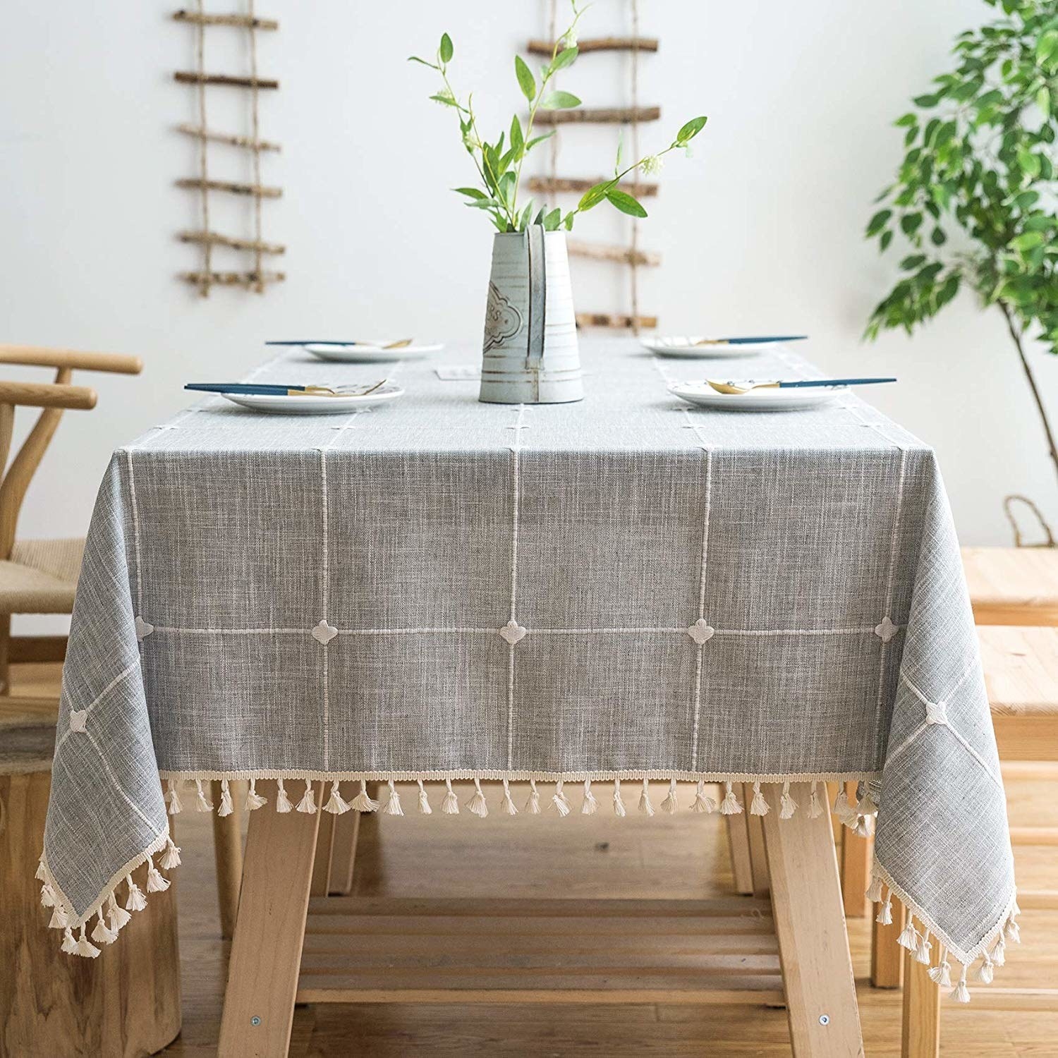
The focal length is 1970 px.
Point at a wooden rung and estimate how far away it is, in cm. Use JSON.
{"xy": [598, 44], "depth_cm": 390.5}
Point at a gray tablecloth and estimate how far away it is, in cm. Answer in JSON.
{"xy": [529, 622], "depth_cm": 207.8}
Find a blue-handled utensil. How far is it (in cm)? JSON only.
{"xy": [286, 389], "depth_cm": 232.7}
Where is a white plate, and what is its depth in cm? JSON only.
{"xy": [313, 401], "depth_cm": 224.3}
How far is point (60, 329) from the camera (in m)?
4.07
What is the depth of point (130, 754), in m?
2.04
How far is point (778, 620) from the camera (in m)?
2.07
